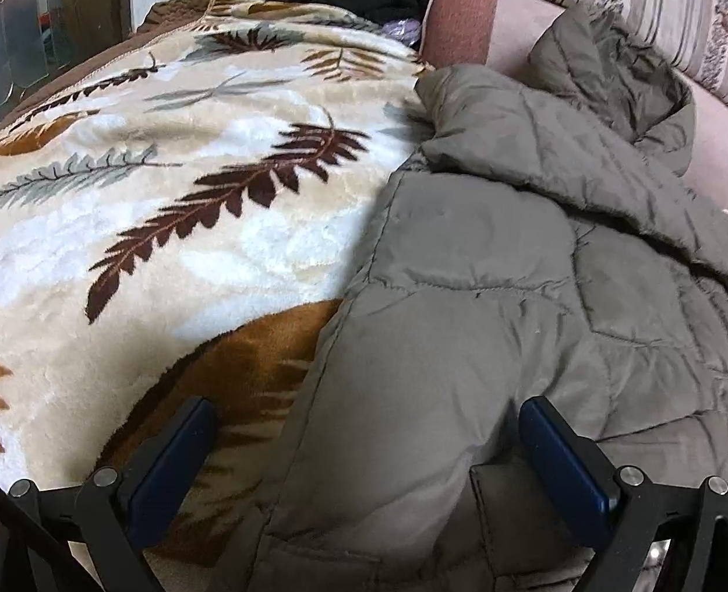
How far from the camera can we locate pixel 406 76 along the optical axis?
409 millimetres

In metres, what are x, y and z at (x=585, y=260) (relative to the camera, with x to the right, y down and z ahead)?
(0.114, -0.018, 0.159)

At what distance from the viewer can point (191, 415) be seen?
0.309 feet

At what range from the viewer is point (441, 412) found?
9.3cm

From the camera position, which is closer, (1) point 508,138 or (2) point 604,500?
(2) point 604,500

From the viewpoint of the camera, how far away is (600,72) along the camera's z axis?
297 millimetres

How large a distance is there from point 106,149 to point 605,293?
0.351 m

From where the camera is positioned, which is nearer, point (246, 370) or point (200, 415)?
point (200, 415)

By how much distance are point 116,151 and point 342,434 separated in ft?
0.891

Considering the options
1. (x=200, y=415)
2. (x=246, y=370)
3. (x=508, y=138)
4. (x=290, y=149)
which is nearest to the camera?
(x=200, y=415)

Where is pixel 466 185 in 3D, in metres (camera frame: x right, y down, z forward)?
(0.053, -0.057, 0.174)

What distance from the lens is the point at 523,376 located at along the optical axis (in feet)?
0.355

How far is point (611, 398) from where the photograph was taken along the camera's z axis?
0.356 feet

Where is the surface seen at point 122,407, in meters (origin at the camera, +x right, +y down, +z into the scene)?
(-0.088, 0.041, 0.104)

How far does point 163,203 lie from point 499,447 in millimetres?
205

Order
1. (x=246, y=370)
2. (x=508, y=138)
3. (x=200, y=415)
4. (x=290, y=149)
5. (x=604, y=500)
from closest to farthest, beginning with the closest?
(x=604, y=500), (x=200, y=415), (x=246, y=370), (x=508, y=138), (x=290, y=149)

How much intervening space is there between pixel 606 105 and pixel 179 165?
17.93 inches

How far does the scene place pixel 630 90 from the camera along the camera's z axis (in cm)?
35.6

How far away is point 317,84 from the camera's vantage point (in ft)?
1.068

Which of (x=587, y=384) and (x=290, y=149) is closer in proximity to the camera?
(x=587, y=384)

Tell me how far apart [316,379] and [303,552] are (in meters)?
0.047

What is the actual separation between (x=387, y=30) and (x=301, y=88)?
315mm

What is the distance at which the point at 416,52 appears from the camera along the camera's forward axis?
1.497 ft
